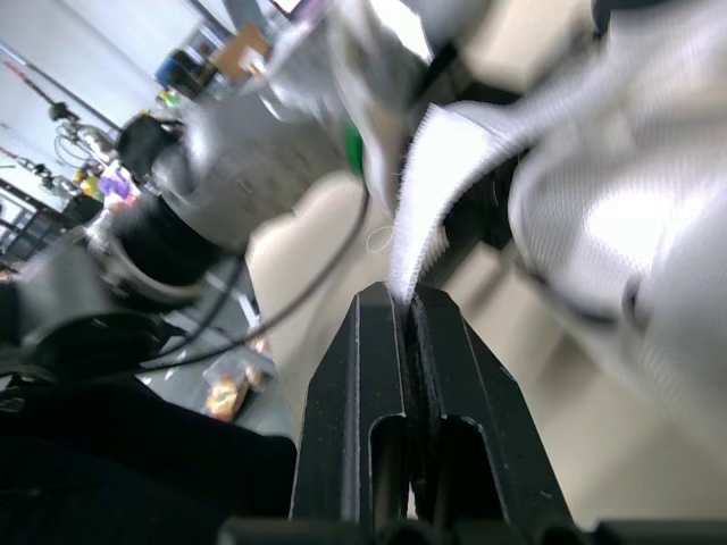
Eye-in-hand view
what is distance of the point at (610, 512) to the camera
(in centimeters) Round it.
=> 13 centimeters, roughly.
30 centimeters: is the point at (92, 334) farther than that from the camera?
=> No.
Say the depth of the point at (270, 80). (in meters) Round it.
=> That's 0.19 meters.
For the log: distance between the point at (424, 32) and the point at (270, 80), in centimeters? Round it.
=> Somewhere around 11 centimeters.
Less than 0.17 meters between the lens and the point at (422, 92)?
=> Yes.
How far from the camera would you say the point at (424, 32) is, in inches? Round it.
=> Looks like 4 inches.
